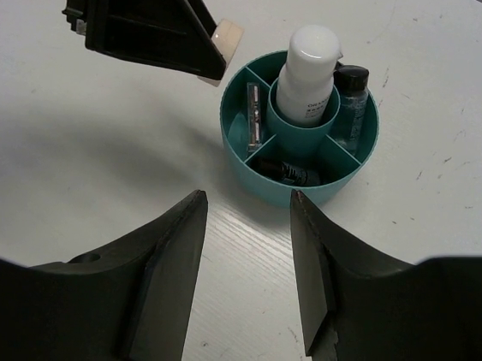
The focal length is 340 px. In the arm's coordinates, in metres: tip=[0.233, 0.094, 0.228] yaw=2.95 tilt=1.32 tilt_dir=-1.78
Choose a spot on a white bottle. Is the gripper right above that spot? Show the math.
White bottle: at (305, 85)
Spot straight below the gripper: (246, 264)
Error right in the image ≈ 0.040 m
Error up in the image ≈ 0.105 m
Image right, in the arm's axes = (cos(yaw), sin(yaw)) = (cos(2.95), sin(2.95)) = (-0.982, 0.190)
Image up, in the arm's axes = (-sin(yaw), cos(yaw)) = (-0.190, -0.982)
Move = error right × image right + error up × image up = 0.040 × (-0.982, 0.190) + 0.105 × (-0.190, -0.982) = (-0.059, -0.096) m
New position = tip + move = (0.233, 0.094) + (-0.059, -0.096) = (0.174, -0.002) m
Length of the move = √((-0.059)² + (-0.096)²) = 0.113 m
Lined up (within 0.02 m)? 0.113 ≥ 0.02, so no
